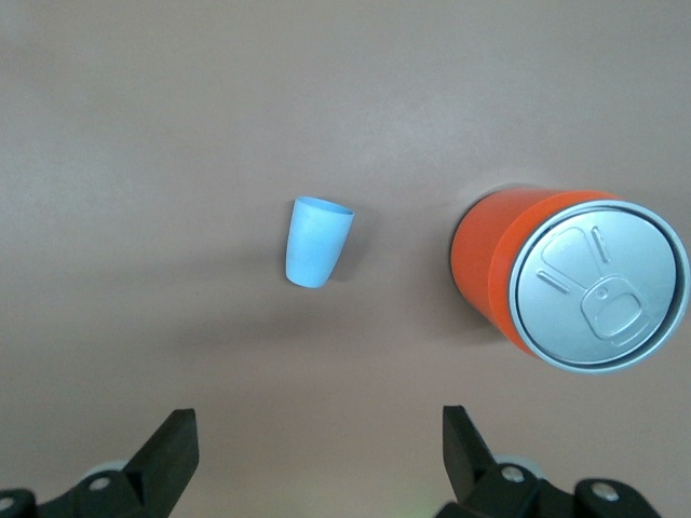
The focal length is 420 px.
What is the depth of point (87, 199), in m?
0.575
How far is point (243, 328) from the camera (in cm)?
60.8
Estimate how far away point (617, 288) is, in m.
0.380
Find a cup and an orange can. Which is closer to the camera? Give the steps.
Cup: pixel (320, 223), depth ≈ 50.8 cm
Orange can: pixel (577, 272), depth ≈ 37.8 cm
Compare the depths: 37.8 < 50.8
Closer: orange can
